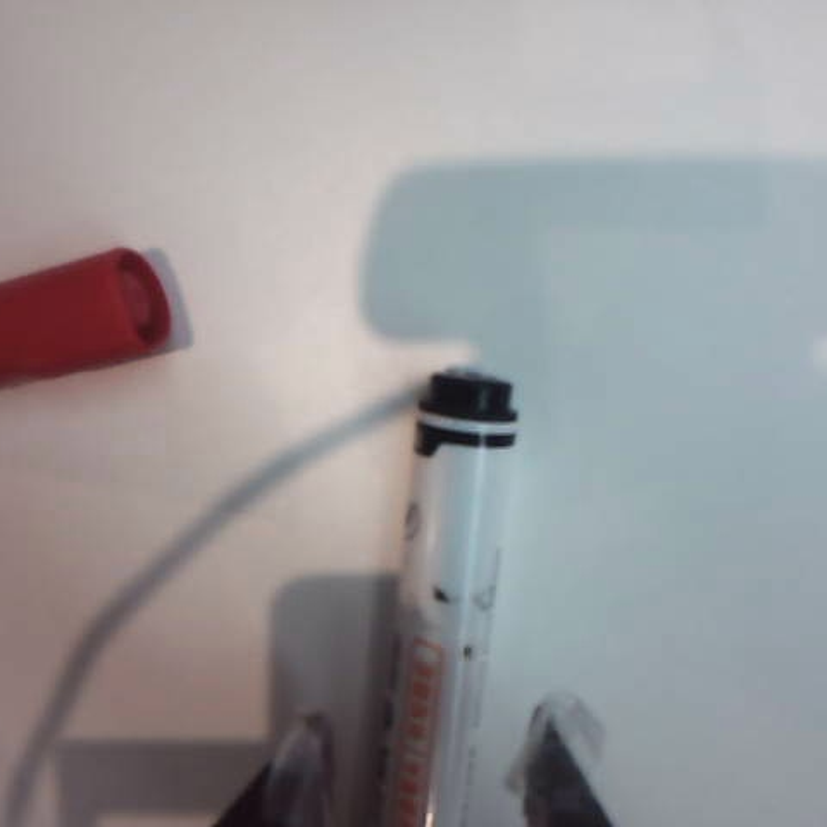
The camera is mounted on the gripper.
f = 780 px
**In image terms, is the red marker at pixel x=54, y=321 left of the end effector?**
Yes.

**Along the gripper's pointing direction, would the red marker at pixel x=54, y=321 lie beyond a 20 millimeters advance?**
Yes.

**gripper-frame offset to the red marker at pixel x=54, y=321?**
2.2 inches to the left, 1.3 inches up, 1.5 inches forward.

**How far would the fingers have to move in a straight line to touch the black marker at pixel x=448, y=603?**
0.8 inches.

